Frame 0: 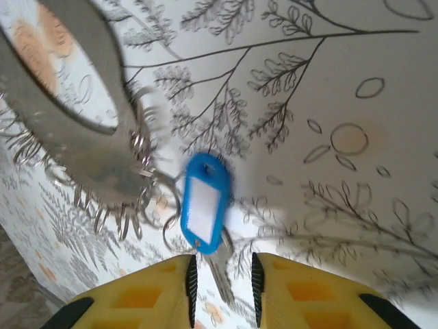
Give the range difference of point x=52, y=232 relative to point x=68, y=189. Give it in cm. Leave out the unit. 9.2
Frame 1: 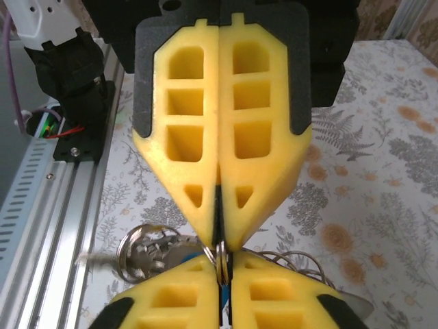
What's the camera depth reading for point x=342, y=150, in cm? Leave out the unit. 44.1
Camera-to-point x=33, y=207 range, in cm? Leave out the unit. 36.1
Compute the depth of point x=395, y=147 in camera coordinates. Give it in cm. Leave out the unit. 44.7
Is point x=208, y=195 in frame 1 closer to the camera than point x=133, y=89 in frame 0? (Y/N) Y
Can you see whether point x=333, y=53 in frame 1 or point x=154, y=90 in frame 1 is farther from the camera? point x=333, y=53 in frame 1
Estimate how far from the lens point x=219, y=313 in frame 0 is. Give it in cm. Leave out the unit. 15.1
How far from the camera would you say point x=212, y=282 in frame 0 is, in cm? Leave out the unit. 14.0
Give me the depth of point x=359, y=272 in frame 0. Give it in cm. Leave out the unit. 8.4
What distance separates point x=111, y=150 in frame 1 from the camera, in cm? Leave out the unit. 42.8
